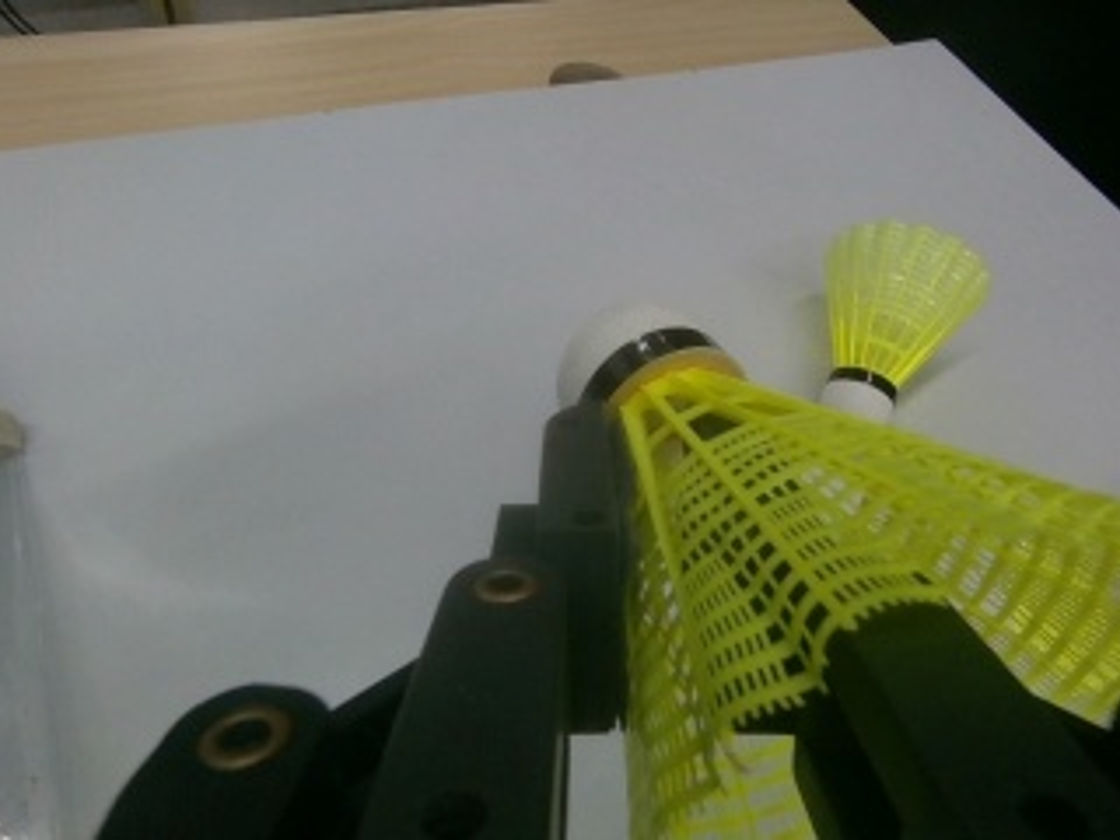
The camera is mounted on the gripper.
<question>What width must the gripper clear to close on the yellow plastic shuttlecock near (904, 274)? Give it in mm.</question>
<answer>Something like 50 millimeters.</answer>
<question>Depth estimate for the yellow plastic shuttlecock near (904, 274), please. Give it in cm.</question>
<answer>The camera is 28.3 centimeters from the yellow plastic shuttlecock near (904, 274).</answer>
